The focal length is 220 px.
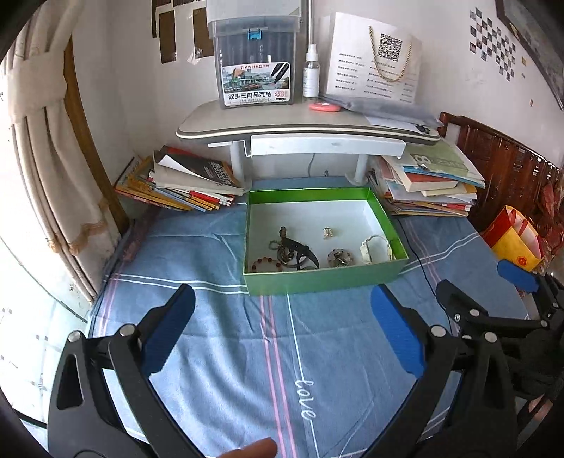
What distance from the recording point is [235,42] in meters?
0.267

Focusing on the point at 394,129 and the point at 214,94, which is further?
the point at 214,94

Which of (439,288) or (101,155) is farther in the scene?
(101,155)

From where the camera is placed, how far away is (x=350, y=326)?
314mm

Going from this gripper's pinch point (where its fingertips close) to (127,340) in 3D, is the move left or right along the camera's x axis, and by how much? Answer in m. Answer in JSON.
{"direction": "left", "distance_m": 0.059}

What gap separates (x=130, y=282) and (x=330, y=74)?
595 millimetres

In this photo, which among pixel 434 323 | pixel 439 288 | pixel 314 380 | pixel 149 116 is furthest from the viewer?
pixel 149 116

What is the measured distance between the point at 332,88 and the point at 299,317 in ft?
1.461

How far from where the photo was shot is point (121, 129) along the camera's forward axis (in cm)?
41.5

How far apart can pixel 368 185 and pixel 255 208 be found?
35.6 cm

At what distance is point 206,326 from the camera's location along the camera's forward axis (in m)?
0.312

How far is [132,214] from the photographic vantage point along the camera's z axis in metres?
0.464

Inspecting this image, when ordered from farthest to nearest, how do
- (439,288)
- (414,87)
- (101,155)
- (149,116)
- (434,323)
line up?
(149,116)
(414,87)
(101,155)
(434,323)
(439,288)

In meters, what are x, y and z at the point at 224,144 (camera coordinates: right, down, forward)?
(-0.086, -0.119, 0.303)

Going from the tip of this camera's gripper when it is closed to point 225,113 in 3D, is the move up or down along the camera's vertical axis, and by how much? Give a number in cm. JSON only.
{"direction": "up", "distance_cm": 22.7}

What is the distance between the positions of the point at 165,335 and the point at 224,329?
26.7cm

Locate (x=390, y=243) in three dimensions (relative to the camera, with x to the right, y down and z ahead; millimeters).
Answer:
(209, 38, 381)

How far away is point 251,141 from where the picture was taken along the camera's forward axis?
0.274 meters

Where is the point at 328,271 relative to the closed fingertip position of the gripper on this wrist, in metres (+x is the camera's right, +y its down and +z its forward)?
(0.071, 0.037, 0.186)

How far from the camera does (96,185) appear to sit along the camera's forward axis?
0.312m

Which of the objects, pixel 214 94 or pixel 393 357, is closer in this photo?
pixel 393 357

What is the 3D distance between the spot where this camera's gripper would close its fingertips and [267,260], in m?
0.281

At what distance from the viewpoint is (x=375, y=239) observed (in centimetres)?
40.0

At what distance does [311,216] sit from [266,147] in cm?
23.8

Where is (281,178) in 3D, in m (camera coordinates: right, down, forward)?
(0.000, -0.136, 0.637)

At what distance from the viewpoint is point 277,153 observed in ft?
0.955

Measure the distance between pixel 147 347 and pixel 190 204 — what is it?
1.511 feet
